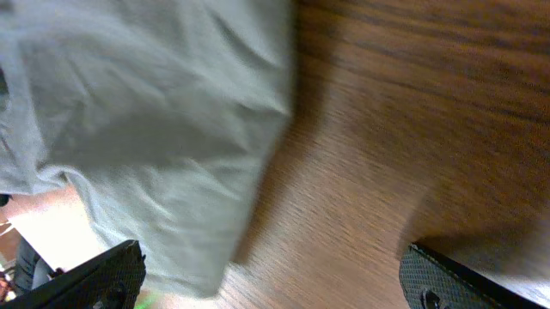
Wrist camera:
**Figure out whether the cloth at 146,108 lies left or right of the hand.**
left

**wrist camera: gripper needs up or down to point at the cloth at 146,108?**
up

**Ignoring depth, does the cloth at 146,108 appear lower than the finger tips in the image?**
no

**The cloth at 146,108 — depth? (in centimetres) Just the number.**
14.4

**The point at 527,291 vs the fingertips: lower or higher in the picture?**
lower

